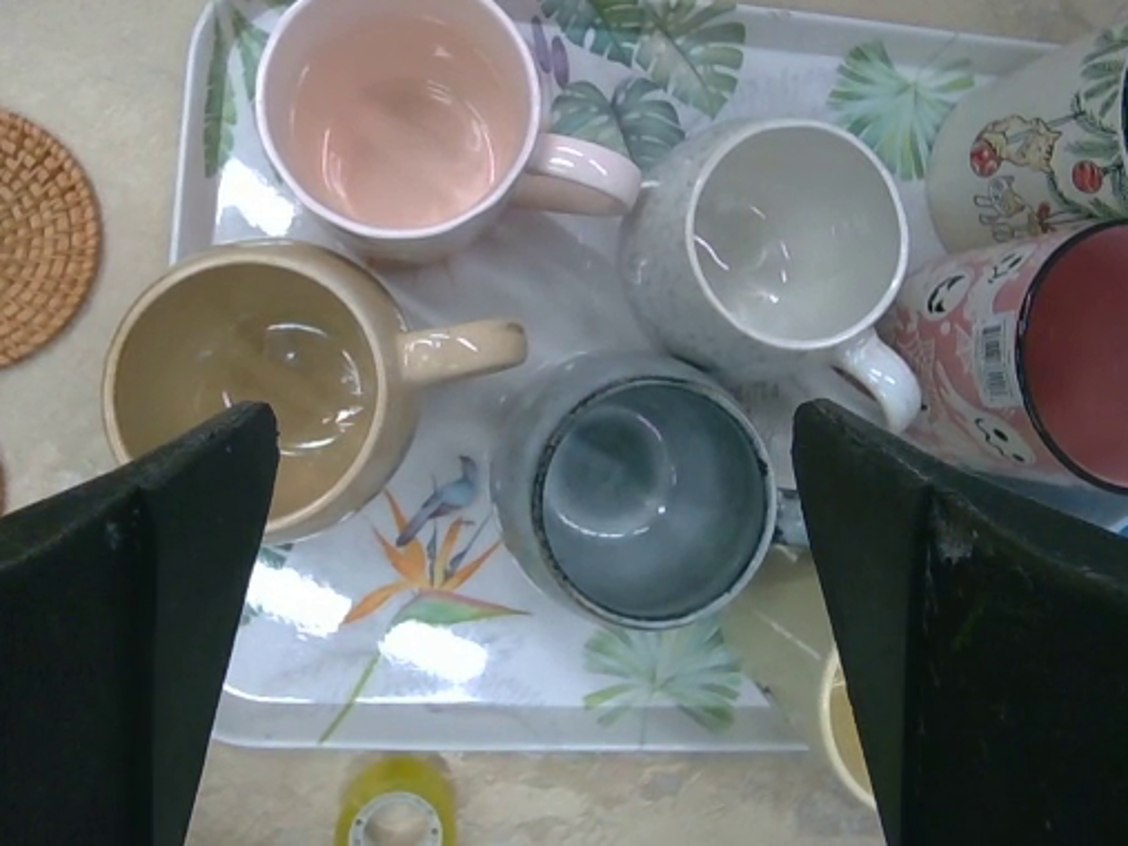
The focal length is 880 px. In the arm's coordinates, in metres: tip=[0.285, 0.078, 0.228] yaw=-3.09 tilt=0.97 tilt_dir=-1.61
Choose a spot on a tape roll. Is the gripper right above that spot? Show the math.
Tape roll: pixel (399, 802)
Where the gripper would land: (468, 399)
Error right in the picture ≈ -0.028 m
Error up in the picture ≈ -0.158 m
Picture right, in the arm's axes = (cos(yaw), sin(yaw)) = (cos(-3.09), sin(-3.09)) = (-0.999, -0.052)
Picture up, in the arm's axes = (-sin(yaw), cos(yaw)) = (0.052, -0.999)
Move = error right × picture right + error up × picture up = -0.028 × (-0.999, -0.052) + (-0.158) × (0.052, -0.999) = (0.020, 0.159) m
Target = tip + move = (0.285, 0.078) + (0.020, 0.159) = (0.305, 0.237) m
Length of the move = √(0.020² + 0.159²) = 0.160 m
Lined up (within 0.02 m)? 0.160 ≥ 0.02, so no
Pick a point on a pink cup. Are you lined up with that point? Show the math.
Pink cup: pixel (1071, 355)
Where the gripper would land: (468, 399)
Error right in the picture ≈ 0.231 m
Error up in the picture ≈ 0.016 m
Picture right, in the arm's axes = (cos(yaw), sin(yaw)) = (cos(-3.09), sin(-3.09)) = (-0.999, -0.052)
Picture up, in the arm's axes = (-sin(yaw), cos(yaw)) = (0.052, -0.999)
Move = error right × picture right + error up × picture up = 0.231 × (-0.999, -0.052) + 0.016 × (0.052, -0.999) = (-0.230, -0.028) m
Target = tip + move = (0.285, 0.078) + (-0.230, -0.028) = (0.055, 0.050) m
Length of the move = √((-0.230)² + (-0.028)²) = 0.232 m
Lined up (within 0.02 m)? 0.232 ≥ 0.02, so no
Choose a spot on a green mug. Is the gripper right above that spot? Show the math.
Green mug: pixel (1115, 128)
Where the gripper would land: (468, 399)
Error right in the picture ≈ 0.206 m
Error up in the picture ≈ 0.089 m
Picture right, in the arm's axes = (cos(yaw), sin(yaw)) = (cos(-3.09), sin(-3.09)) = (-0.999, -0.052)
Picture up, in the arm's axes = (-sin(yaw), cos(yaw)) = (0.052, -0.999)
Move = error right × picture right + error up × picture up = 0.206 × (-0.999, -0.052) + 0.089 × (0.052, -0.999) = (-0.201, -0.100) m
Target = tip + move = (0.285, 0.078) + (-0.201, -0.100) = (0.084, -0.022) m
Length of the move = √((-0.201)² + (-0.100)²) = 0.225 m
Lined up (within 0.02 m)? 0.225 ≥ 0.02, so no
